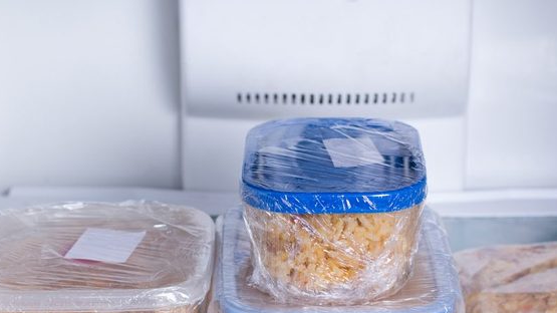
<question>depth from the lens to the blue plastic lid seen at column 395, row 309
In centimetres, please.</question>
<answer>Roughly 87.9 centimeters.</answer>
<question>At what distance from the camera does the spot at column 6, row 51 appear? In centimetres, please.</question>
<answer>The depth is 113.6 centimeters.</answer>
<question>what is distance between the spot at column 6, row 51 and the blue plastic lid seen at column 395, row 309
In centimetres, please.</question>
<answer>It's about 43.7 centimeters.</answer>
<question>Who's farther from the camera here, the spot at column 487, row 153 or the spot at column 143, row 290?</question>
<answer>Farther: the spot at column 487, row 153</answer>
